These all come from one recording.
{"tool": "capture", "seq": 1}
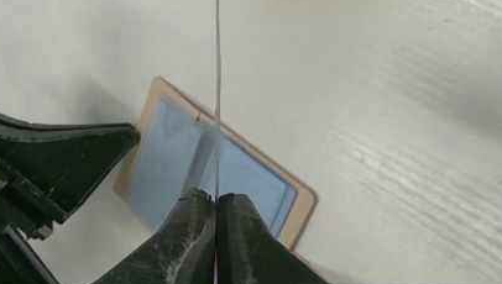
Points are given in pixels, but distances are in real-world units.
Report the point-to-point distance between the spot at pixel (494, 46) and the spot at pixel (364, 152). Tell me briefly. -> 0.085 meters
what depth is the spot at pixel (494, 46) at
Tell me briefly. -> Around 0.249 meters.
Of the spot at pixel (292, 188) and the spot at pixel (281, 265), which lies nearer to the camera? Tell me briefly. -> Should be the spot at pixel (281, 265).
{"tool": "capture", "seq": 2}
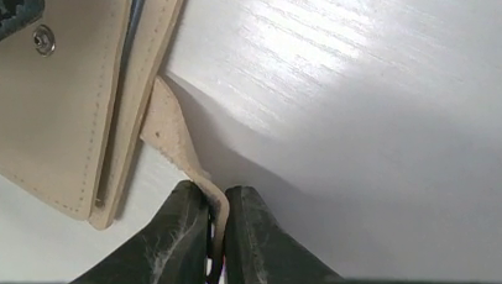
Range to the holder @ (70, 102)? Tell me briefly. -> 0.162 meters, roughly.
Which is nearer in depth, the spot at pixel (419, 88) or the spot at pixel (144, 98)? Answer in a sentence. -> The spot at pixel (419, 88) is nearer.
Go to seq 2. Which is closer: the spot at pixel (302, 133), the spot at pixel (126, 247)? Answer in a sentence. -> The spot at pixel (126, 247) is nearer.
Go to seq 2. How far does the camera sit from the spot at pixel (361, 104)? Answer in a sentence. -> The spot at pixel (361, 104) sits about 0.130 meters away.
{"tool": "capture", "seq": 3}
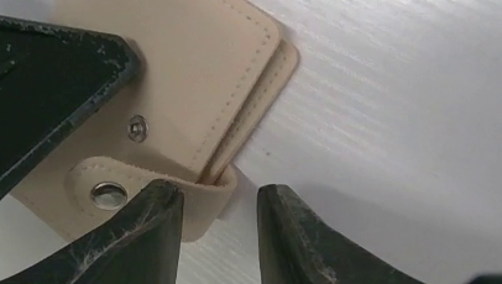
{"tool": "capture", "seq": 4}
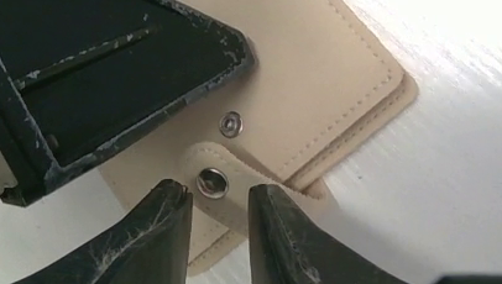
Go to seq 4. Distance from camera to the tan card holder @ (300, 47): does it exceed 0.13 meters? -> Yes
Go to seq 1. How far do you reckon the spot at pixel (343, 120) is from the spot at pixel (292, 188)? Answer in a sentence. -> It comes to 0.055 meters.
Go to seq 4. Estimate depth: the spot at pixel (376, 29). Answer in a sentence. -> I'd say 0.169 meters.
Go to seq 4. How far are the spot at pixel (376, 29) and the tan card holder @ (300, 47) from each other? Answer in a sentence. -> It's about 0.025 meters.
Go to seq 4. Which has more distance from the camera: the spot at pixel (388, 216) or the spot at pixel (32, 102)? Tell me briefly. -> The spot at pixel (388, 216).
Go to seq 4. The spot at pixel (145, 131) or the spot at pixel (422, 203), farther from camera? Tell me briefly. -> Probably the spot at pixel (422, 203).
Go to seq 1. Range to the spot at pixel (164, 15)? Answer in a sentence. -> I'd estimate 0.384 meters.
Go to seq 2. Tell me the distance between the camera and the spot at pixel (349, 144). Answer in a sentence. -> That's 0.135 meters.
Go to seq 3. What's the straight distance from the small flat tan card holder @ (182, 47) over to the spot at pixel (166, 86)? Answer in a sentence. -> I'd say 0.014 meters.
